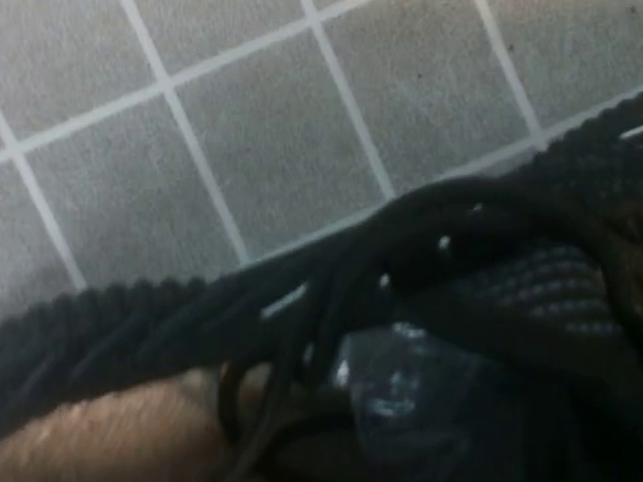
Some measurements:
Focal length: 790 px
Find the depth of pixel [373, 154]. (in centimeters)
19.5 centimeters
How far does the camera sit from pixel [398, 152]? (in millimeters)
196 millimeters
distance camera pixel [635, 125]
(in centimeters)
19.7 centimeters
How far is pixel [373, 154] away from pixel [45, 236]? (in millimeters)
81 millimeters
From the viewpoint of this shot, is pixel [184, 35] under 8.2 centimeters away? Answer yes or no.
No
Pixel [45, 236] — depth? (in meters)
0.188 meters
